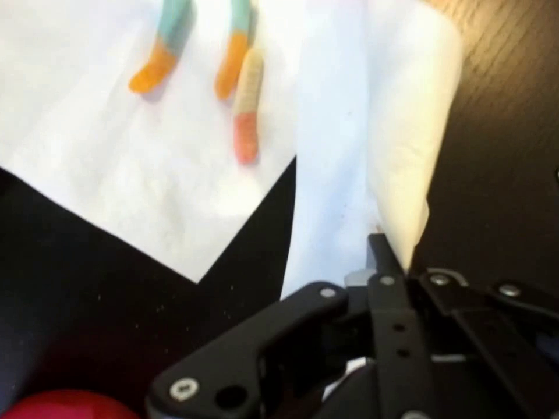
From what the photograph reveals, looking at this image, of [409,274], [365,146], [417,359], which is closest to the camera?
[417,359]

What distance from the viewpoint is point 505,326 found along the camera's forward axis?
93 millimetres

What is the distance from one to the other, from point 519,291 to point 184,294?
0.622 ft

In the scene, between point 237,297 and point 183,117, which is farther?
point 237,297

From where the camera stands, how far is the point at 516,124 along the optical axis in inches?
8.98

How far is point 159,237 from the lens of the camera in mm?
243

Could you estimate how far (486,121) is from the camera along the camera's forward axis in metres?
0.227

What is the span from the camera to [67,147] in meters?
0.226

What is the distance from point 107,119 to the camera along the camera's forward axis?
222 millimetres

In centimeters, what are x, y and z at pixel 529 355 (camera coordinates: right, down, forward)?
(5.1, 3.0, 8.4)

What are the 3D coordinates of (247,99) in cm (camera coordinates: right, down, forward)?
(-1.6, -5.6, 22.0)

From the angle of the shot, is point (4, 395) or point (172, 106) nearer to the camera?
point (172, 106)

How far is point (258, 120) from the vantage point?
0.224 m

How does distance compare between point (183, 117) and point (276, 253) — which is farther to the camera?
point (276, 253)

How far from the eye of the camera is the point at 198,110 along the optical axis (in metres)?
0.221

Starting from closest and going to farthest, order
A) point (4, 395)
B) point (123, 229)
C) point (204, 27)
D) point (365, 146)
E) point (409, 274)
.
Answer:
point (409, 274)
point (365, 146)
point (204, 27)
point (123, 229)
point (4, 395)

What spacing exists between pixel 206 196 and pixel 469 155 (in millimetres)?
148

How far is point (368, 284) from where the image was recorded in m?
0.124

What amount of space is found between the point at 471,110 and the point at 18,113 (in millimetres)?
231

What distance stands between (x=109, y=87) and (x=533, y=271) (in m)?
0.266

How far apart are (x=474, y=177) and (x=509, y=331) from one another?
165mm

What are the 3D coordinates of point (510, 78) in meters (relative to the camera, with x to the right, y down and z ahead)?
(0.124, -0.071, 0.220)

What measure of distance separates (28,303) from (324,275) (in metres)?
0.177
